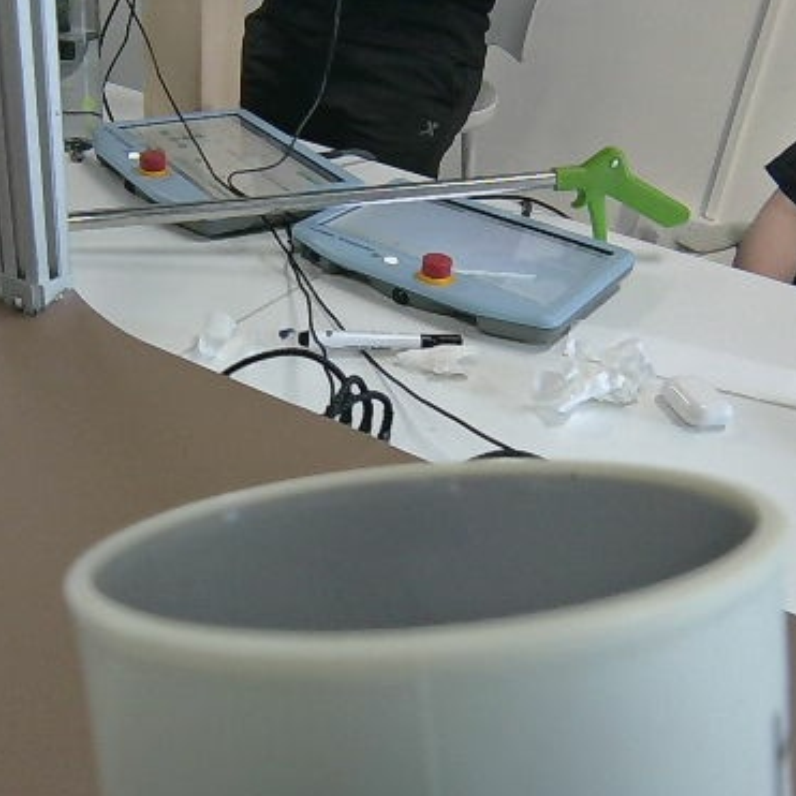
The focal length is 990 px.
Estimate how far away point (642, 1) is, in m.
2.187
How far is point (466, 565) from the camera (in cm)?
16.4
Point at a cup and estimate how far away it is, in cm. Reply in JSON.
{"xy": [415, 702], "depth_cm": 9.7}
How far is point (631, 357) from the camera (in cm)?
85.9
